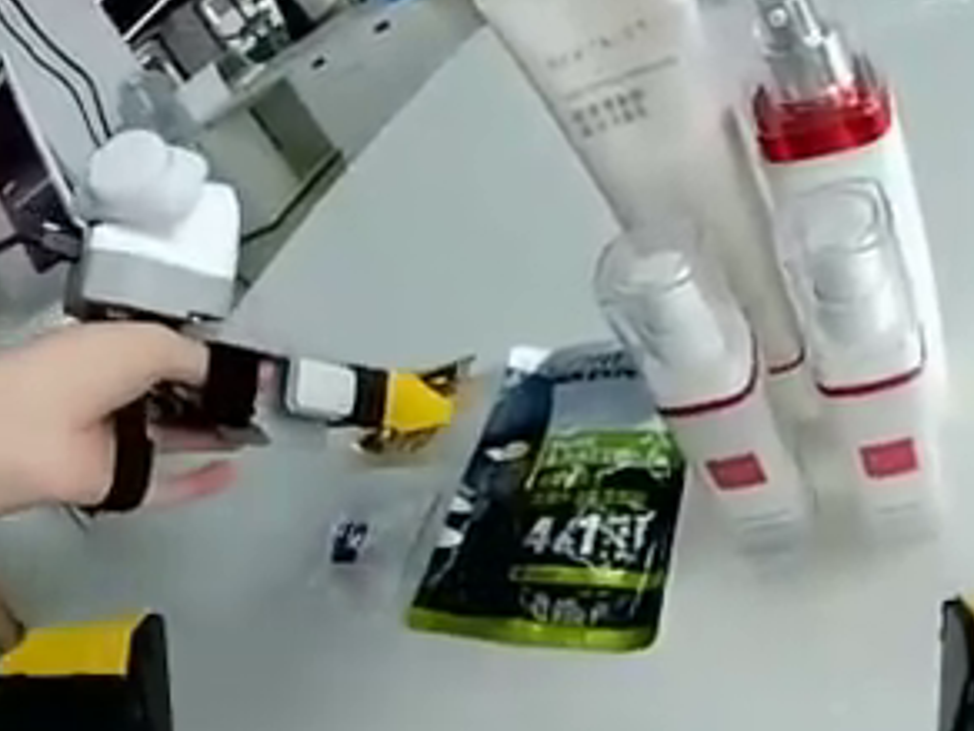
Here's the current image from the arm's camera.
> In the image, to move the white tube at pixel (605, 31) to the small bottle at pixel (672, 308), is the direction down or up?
down
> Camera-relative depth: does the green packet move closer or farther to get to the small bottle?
closer
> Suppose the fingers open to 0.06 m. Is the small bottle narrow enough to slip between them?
Yes
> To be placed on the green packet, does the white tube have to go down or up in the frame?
down
